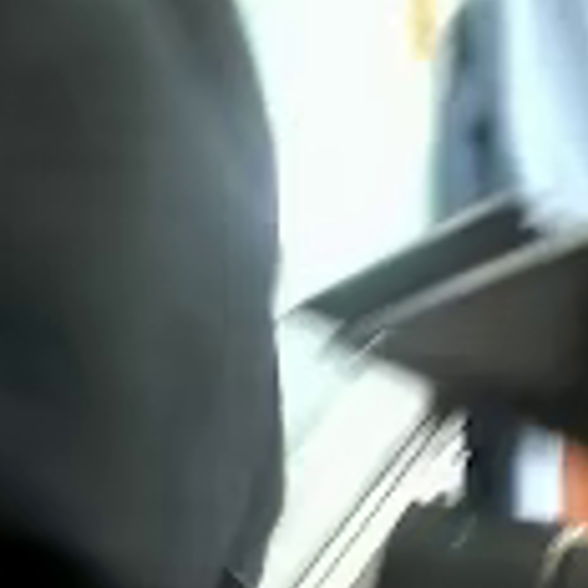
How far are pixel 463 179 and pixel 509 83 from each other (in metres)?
0.046

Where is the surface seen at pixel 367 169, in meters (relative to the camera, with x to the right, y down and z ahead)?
(0.030, -0.051, 0.519)

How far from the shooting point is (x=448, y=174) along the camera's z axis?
0.575m

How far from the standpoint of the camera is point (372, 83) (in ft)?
1.707

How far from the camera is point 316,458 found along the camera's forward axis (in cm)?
49.1

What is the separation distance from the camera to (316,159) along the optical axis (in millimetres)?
477

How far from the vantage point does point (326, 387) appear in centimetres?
49.6

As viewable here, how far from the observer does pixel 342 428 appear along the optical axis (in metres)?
0.511

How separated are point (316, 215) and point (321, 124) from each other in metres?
0.035

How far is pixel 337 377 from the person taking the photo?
50.5 centimetres

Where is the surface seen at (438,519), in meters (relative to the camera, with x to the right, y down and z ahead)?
(0.066, 0.103, 0.559)

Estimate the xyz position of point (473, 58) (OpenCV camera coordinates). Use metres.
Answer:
(0.080, -0.105, 0.569)

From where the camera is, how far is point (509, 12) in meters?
0.566

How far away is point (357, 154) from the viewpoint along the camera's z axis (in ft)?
1.676

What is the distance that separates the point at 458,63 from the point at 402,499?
7.95 inches
